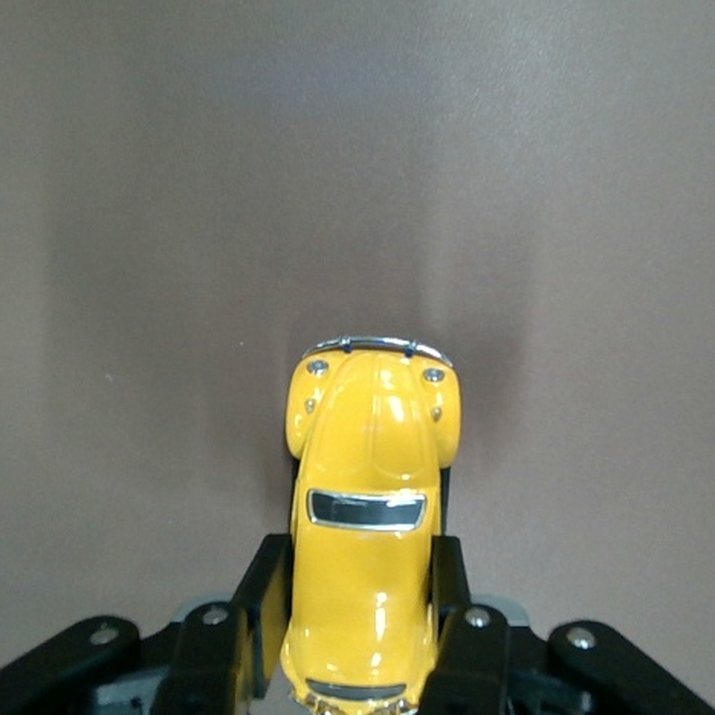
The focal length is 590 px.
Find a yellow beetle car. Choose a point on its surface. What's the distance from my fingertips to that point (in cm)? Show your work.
Where the fingertips would meet: at (365, 570), depth ~ 16.4 cm
Yellow beetle car: at (375, 402), depth ~ 14.8 cm
Forward = object depth - fingertip depth = 14.8 - 16.4 = -1.6 cm
Right of the fingertips ~ 0.4 cm
Down from the fingertips ~ -4.8 cm
Distance = sqrt(forward**2 + right**2 + down**2) = sqrt((-1.6)**2 + 0.4**2 + (-4.8)**2) = 5.1 cm
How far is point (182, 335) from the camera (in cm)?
16.6
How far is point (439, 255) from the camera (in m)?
0.167
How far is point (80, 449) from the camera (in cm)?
16.8
